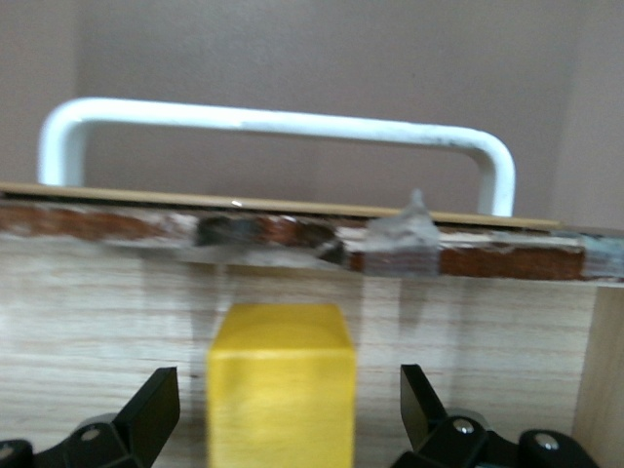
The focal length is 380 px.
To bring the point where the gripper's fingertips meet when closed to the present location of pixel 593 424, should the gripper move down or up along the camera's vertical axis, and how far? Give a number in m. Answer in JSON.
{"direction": "down", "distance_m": 0.029}

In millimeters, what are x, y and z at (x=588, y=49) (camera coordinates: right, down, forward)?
(196, -134, 268)

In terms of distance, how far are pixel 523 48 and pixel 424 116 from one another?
0.274 feet

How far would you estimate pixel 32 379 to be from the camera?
0.17 meters

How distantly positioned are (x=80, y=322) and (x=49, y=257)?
3.1cm

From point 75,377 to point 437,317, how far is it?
6.56 inches

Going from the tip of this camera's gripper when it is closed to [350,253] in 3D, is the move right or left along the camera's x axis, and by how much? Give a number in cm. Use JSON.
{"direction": "right", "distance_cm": 2.1}

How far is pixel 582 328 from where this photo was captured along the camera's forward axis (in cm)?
17.7

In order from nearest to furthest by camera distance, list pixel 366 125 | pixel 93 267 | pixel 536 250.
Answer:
pixel 536 250 → pixel 366 125 → pixel 93 267

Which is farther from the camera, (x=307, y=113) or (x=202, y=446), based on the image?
(x=307, y=113)

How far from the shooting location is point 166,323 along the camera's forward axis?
0.548 ft

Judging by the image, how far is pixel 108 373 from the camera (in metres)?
0.17

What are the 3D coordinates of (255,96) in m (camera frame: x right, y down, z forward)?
(-0.041, -0.098, 0.264)

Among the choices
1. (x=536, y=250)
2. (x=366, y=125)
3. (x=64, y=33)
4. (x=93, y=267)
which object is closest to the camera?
(x=536, y=250)

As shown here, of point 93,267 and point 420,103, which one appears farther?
point 420,103

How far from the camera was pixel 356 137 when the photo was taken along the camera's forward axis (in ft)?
0.43

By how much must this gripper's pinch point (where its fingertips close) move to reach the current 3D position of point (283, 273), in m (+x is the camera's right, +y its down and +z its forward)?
(-0.003, -0.043, 0.002)

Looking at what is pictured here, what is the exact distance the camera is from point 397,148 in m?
0.28

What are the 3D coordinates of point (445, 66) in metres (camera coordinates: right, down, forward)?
(0.093, -0.120, 0.266)

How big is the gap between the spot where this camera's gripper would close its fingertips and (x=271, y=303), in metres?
0.03

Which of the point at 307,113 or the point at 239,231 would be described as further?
the point at 307,113

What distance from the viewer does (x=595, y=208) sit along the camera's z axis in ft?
0.96

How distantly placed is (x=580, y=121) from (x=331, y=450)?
0.957 feet

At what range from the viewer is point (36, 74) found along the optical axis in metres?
0.25

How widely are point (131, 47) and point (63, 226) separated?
0.21m

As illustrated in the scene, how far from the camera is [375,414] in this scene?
181 mm

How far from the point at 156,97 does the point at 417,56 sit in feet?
0.61
